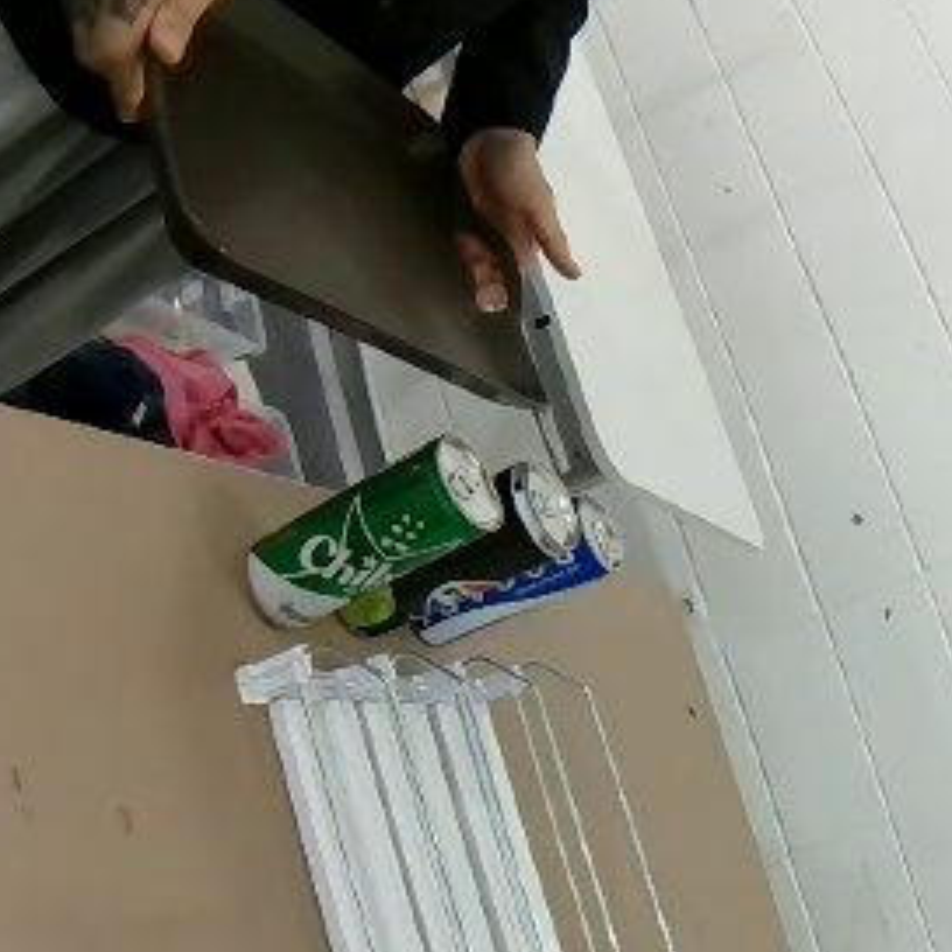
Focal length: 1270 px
Q1. Which is at a greater distance from the camera, the rack or the can at x=435, y=502?
A1. the rack

Q2. In the real world, how wide is the can at x=435, y=502?
A2. 4.7 cm

Q3. How far off is the rack at x=460, y=792 from the can at x=435, y=502?
A3. 21.3 cm

